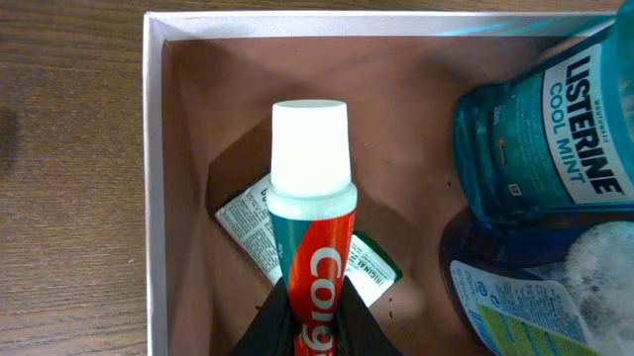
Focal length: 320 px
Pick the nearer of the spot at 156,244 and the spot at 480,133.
The spot at 156,244
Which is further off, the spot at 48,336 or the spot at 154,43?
The spot at 48,336
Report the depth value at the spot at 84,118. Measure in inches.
Approximately 7.2 in
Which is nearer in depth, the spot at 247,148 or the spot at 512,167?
The spot at 512,167
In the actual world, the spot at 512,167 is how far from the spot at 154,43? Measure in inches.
Approximately 6.3 in
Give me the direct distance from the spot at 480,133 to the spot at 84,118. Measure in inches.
Approximately 8.9 in
